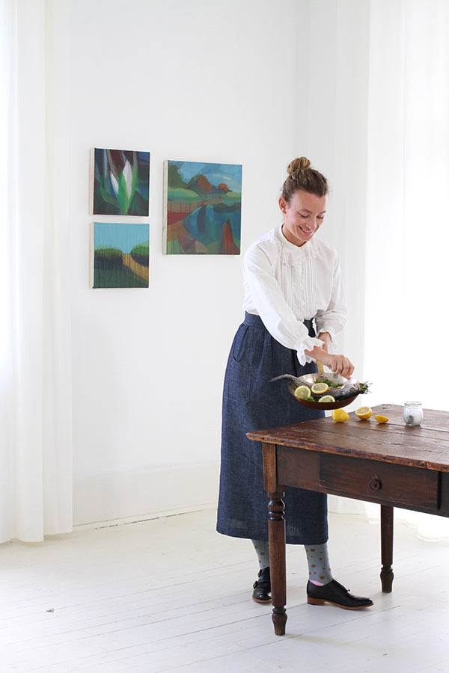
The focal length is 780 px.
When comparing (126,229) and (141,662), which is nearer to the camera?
(141,662)

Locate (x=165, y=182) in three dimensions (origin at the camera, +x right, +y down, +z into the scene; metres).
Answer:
(-0.30, -0.80, 4.04)

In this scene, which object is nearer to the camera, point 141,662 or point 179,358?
point 141,662

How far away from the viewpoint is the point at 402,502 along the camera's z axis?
2.20 m

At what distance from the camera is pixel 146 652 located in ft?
8.32

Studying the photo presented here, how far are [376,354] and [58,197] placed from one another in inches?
68.9

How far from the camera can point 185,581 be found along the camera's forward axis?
10.4 feet

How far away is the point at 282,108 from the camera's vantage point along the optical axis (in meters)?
4.38

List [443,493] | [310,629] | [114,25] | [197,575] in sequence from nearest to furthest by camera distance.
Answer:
[443,493]
[310,629]
[197,575]
[114,25]

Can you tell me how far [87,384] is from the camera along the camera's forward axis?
3.90 metres

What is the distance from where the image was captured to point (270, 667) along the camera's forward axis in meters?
2.43

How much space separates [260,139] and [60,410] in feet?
6.12

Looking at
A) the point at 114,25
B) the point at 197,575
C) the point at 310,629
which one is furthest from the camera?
the point at 114,25

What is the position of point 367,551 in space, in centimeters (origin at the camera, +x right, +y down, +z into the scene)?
(64, 96, 348)

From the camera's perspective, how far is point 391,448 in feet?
7.36

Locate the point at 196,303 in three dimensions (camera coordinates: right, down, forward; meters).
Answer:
(-0.15, -0.18, 4.20)

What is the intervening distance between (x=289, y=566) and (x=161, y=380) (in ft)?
4.09

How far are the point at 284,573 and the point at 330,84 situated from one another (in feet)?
8.96

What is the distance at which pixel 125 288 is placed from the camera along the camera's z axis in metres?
3.96

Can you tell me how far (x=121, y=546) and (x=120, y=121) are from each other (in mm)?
2071

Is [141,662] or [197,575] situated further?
[197,575]

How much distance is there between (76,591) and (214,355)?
63.0 inches

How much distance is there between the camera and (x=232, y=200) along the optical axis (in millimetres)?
4234
